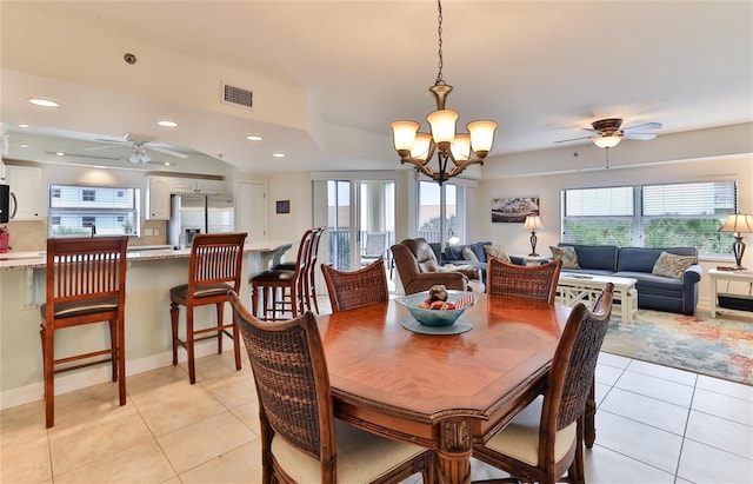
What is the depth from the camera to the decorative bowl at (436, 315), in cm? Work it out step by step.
Edge pixels: (398, 302), (476, 297)
True span parallel to the image plane ≈ 35.2 cm
Span in pixels = √((476 − 398)² + (302 − 297)²) = 78 px
Focal length ≈ 360 px
Depth = focal length × true span / span in pixels = 360 × 35.2 / 78 = 162.5 cm
